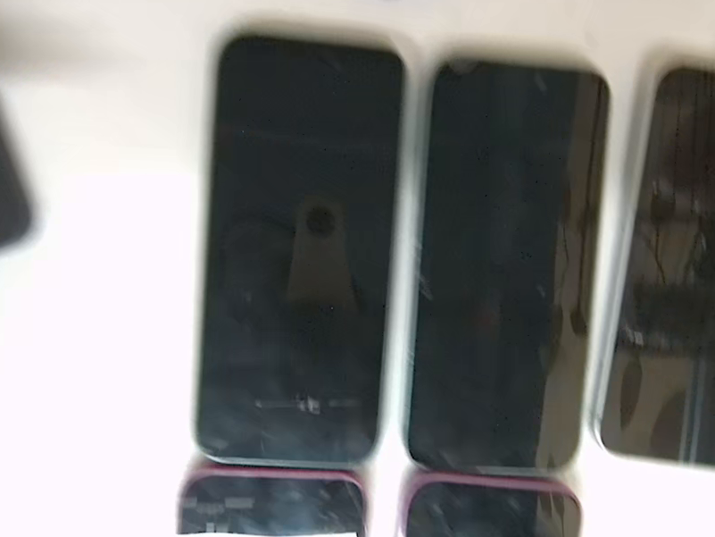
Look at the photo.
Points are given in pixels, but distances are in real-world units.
straight-line distance the spot at (682, 25) to the spot at (489, 92) ... 8.7cm
the spot at (489, 92) depth value ... 22.3cm
camera-to-spot at (261, 291) distance ... 22.2cm
estimated depth of the spot at (225, 364) ... 22.3cm
point-to-point distance the spot at (179, 317)–the spot at (521, 328) ... 12.9cm
the spot at (311, 73) to the spot at (225, 364) straight line ... 10.4cm
depth at the spot at (311, 73) ... 21.9cm
